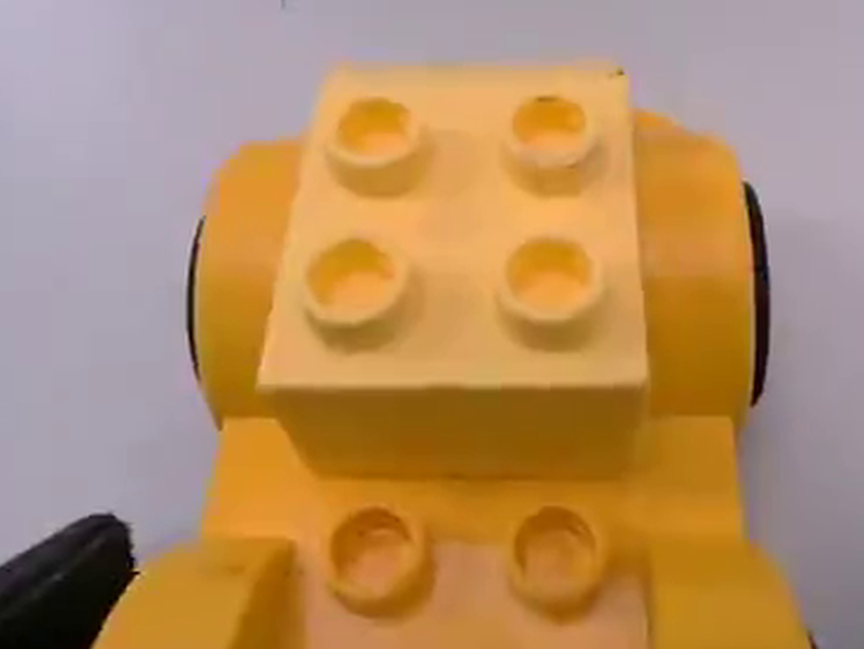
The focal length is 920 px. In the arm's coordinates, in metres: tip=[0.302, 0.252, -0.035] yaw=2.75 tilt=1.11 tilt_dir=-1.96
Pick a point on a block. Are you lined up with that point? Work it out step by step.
Block: pixel (457, 322)
Where the gripper would land, going straight down: (548, 563)
Gap right in the picture ≈ -0.006 m
Gap up in the picture ≈ 0.010 m
Picture right, in the arm's axes = (cos(yaw), sin(yaw)) = (cos(2.75), sin(2.75)) = (-0.924, 0.382)
Picture up, in the arm's axes = (-sin(yaw), cos(yaw)) = (-0.382, -0.924)
Move = gap right * picture right + gap up * picture up = -0.006 * (-0.924, 0.382) + 0.010 * (-0.382, -0.924) = (0.002, -0.012) m
Target = tip + move = (0.302, 0.252) + (0.002, -0.012) = (0.304, 0.240) m
Distance to move = sqrt(0.002^2 + (-0.012)^2) = 0.012 m
Lined up (within 0.02 m)? 0.012 < 0.02, so yes
